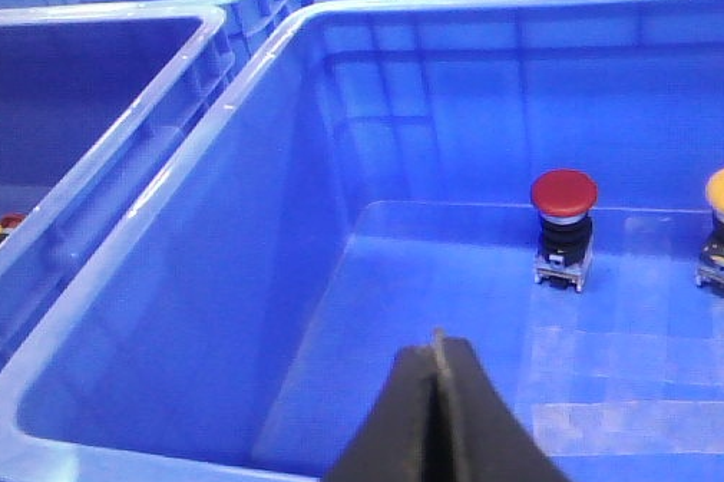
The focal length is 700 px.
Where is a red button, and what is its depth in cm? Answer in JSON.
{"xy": [561, 191], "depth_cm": 41.2}
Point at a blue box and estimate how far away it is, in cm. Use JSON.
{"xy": [341, 213], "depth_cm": 50.9}
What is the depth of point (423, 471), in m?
0.079
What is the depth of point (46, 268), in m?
0.326
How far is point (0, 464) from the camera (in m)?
0.220
